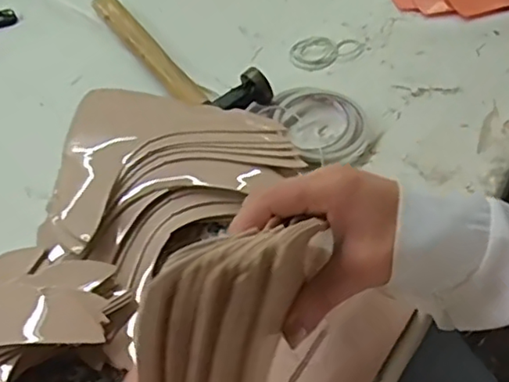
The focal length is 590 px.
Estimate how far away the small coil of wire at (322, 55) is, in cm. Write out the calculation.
Edges: (293, 64), (364, 43)
Actual size ≈ 8.0 cm
Size in the image = sqrt((364 - 293)^2 + (64 - 43)^2) = 74 px
Distance = focal length * actual size / size in the image = 590 * 8.0 / 74 = 63.8 cm
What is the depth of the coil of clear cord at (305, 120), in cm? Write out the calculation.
Edges: (280, 92), (357, 161)
Actual size ≈ 9.9 cm
Size in the image = sqrt((357 - 280)^2 + (161 - 92)^2) = 103 px
Distance = focal length * actual size / size in the image = 590 * 9.9 / 103 = 56.7 cm
